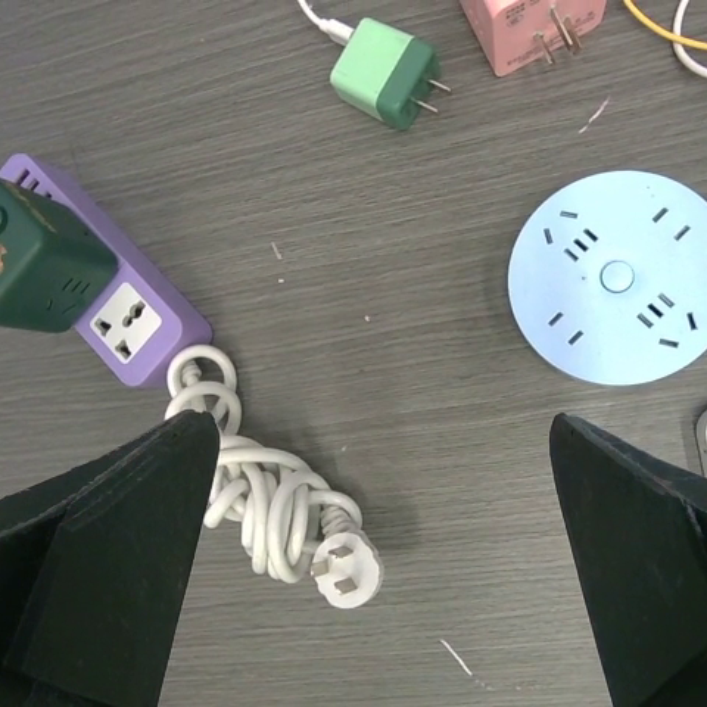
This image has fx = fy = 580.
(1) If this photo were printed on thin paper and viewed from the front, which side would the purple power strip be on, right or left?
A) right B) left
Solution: B)
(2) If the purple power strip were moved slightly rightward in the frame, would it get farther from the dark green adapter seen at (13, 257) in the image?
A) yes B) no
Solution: A)
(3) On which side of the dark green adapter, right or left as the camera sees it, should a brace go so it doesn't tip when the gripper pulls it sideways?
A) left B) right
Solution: B)
